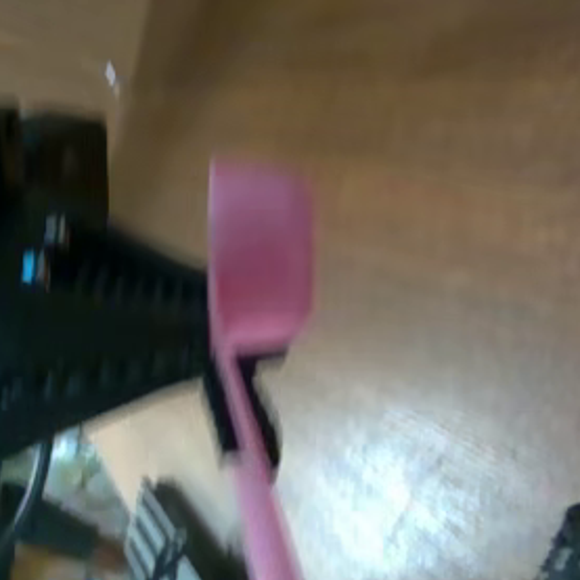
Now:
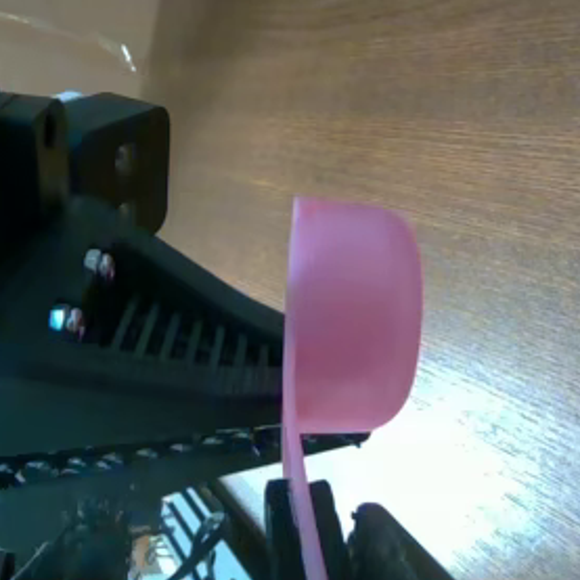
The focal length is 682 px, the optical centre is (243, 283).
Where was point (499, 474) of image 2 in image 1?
[443, 504]
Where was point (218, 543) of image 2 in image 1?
[180, 559]
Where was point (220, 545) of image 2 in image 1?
[182, 561]
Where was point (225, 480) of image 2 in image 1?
[188, 496]
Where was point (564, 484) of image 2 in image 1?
[500, 517]
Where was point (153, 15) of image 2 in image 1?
[139, 38]
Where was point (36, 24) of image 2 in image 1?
[23, 43]
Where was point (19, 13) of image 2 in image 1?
[7, 33]
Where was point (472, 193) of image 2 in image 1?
[427, 237]
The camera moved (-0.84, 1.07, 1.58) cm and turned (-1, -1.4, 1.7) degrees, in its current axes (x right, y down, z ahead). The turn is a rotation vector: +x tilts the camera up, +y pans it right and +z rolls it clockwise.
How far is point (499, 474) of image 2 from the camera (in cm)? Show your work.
Same point in image 1: (443, 504)
Lens distortion: small
Without the rotation = (443, 504) rotated by (1, 1.4, -1.7) degrees = (466, 486)
Disparity in x = 466 - 499 = -33 px
Pixels from centre = 466 - 243 = 223 px
Depth = (focal length × move right - pixels from centre × move ahead) / disparity = (682 × (-0.84) - 223 × 1.58) / (-33) = (-572.88 - 352.34) / (-33) = -925.22 / (-33) = 28.0 cm
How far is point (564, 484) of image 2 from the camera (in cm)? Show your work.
Same point in image 1: (500, 517)
Lens distortion: small
Without the rotation = (500, 517) rotated by (1, 1.4, -1.7) degrees = (524, 498)
Disparity in x = 524 - 564 = -40 px
Pixels from centre = 524 - 243 = 281 px
Depth = (focal length × move right - pixels from centre × move ahead) / disparity = (682 × (-0.84) - 281 × 1.58) / (-40) = (-572.88 - 443.98) / (-40) = -1016.86 / (-40) = 25.4 cm
